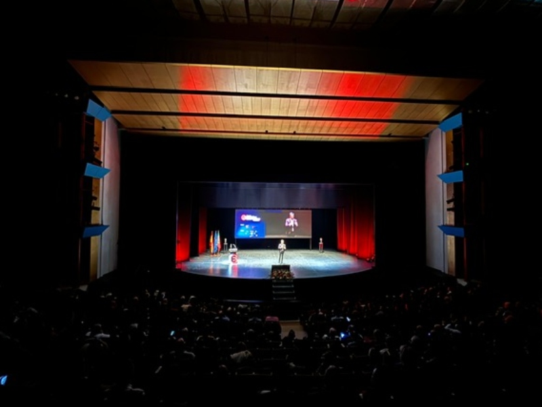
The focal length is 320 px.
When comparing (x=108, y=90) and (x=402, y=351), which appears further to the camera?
(x=108, y=90)

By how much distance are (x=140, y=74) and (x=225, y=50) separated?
1.99 m

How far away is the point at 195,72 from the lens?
6.86m

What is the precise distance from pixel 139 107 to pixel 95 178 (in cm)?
238

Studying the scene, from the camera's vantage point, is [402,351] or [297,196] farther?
[297,196]

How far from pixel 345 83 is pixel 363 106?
141 centimetres

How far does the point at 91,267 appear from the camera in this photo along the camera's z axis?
894 cm

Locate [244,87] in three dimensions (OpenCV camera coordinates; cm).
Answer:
(-60, -268, 751)

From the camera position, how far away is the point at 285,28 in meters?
6.23

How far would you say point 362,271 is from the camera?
11678 mm

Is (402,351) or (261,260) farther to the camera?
(261,260)

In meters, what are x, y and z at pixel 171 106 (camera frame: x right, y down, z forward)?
(-2.63, -2.58, 8.69)

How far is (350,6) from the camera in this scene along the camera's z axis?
5.32 metres

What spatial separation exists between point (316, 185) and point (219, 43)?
27.4 feet

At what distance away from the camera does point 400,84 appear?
7172 millimetres

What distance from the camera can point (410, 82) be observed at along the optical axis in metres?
7.06

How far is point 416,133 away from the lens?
10.9 m

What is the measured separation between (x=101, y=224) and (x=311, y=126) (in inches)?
272

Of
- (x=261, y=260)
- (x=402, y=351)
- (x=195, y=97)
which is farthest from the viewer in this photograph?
(x=261, y=260)

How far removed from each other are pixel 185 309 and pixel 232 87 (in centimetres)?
520

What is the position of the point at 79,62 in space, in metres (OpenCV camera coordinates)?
(-3.76, -2.76, 6.48)

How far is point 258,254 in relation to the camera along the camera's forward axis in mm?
17303

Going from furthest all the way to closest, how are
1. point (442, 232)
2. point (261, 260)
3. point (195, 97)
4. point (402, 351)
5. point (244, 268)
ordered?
point (261, 260)
point (244, 268)
point (442, 232)
point (195, 97)
point (402, 351)
